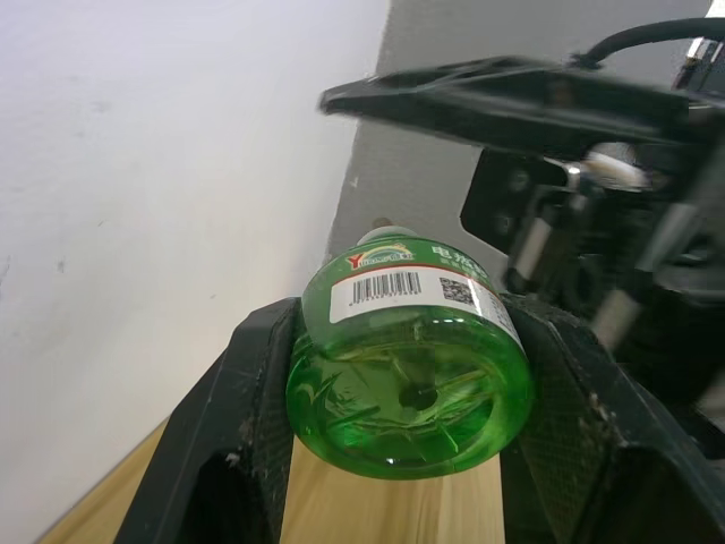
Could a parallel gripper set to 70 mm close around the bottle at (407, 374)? Yes.
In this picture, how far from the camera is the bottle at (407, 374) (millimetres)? Approx. 74 mm.
